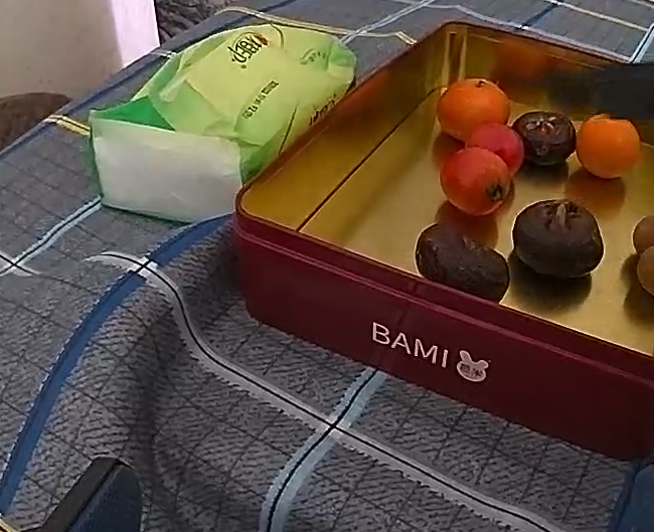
<question>Estimate the distance that separates the point at (292, 491) and point (283, 348). (in centimeters) Reply in plain English.</question>
<answer>Measured point to point, the point at (292, 491) and point (283, 348) are 6.4 cm apart.</answer>
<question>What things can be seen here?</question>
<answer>There is an open red and gold box, orange and red fruits, dark brown mushroom-like items, some light brown round items, a green and white packet, and a checked cloth.</answer>
<question>From the camera, how far is point (557, 54)? (in centimeters) Reply in plain English.</question>
<answer>Seen from the camera, point (557, 54) lies at a depth of 34.8 cm.</answer>
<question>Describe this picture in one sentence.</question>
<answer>An open dark red box with a shiny gold inside holds small fruits and dark brown, mushroom-like items, and it sits on a grey checked cloth beside a green and white soft packet.</answer>
<question>Of the two, point (0, 72) and the point at (292, 491), which is closest to the camera? Reply in plain English.</question>
<answer>The nearer to the camera, of point (0, 72) and the point at (292, 491), is the point at (292, 491).</answer>
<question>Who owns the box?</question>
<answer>The photo doesn't show who owns the box, so I can't tell.</answer>
<question>How much more depth does point (283, 348) have than point (38, 356)? (in centimeters) Reply in plain English.</question>
<answer>The depth of point (283, 348) minus the depth of point (38, 356) comes out to 3.9 cm.</answer>
